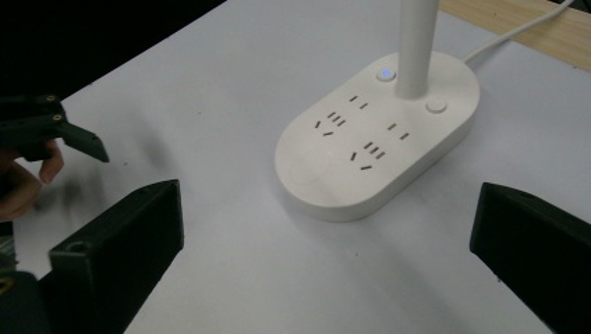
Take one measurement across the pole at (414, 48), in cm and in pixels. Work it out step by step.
Real size: about 2.2 cm
Opposite edges: (399, 48), (431, 50)
Size in the image = sqrt((431 - 399)^2 + (50 - 48)^2) = 32 px
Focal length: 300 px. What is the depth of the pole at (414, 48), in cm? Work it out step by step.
Distance = focal length * real size / size in the image = 300 * 2.2 / 32 = 20.6 cm
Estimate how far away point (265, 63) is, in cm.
35.5
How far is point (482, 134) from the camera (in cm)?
24.1
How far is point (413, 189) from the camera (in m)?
0.23
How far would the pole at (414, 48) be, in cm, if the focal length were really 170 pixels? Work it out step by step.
Distance = focal length * real size / size in the image = 170 * 2.2 / 32 = 11.7 cm
